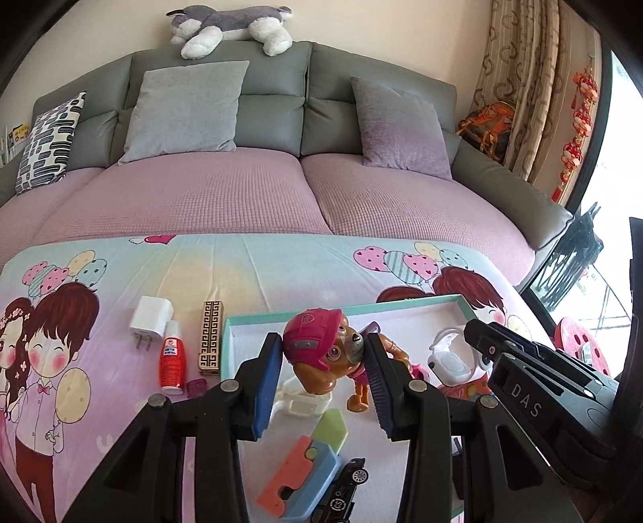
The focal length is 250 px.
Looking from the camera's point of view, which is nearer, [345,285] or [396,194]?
[345,285]

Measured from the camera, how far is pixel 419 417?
63 mm

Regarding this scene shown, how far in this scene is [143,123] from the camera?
0.513 meters

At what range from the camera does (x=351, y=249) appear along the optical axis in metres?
0.377

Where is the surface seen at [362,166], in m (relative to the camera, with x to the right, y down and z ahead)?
(0.133, -0.353, 0.725)

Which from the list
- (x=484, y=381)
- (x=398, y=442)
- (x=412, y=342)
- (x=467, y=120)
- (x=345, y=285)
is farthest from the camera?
(x=467, y=120)

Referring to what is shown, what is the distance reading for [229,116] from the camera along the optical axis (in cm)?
62.6

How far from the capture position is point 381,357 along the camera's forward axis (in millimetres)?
95

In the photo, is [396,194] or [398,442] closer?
[398,442]

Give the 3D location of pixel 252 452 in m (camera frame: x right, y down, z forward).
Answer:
(-0.054, 0.141, 0.157)

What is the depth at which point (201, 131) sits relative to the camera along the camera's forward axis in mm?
595

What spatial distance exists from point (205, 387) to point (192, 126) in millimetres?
740

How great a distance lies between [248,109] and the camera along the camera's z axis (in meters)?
0.705

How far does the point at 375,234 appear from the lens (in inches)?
19.13

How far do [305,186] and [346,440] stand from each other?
56.2 cm

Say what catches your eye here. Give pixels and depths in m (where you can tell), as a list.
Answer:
- red glue bottle (174,360): 0.188 m
- teal-rimmed tray (257,319): 0.227 m
- orange-and-blue block toy (297,479): 0.131 m
- sofa (241,193): 0.473 m
- patterned box (212,338): 0.216 m
- black toy car (342,491)

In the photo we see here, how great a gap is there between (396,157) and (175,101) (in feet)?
2.508

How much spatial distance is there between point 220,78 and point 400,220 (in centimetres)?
74.8
